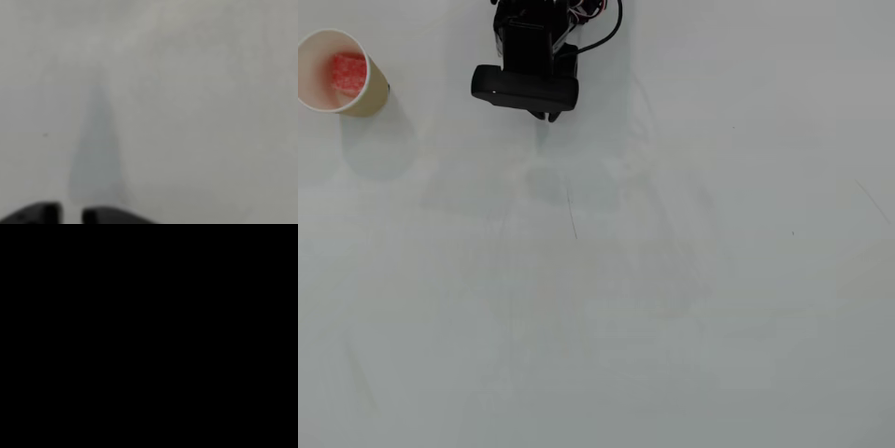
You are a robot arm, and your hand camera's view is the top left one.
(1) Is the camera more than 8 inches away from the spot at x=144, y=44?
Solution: No
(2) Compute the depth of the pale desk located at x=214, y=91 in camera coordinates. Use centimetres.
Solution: 16 centimetres
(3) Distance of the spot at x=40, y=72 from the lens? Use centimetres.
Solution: 16 centimetres
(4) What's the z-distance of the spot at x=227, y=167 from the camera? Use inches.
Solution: 6 inches
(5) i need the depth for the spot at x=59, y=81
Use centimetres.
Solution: 16 centimetres
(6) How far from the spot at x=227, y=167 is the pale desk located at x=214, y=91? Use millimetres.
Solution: 26 millimetres
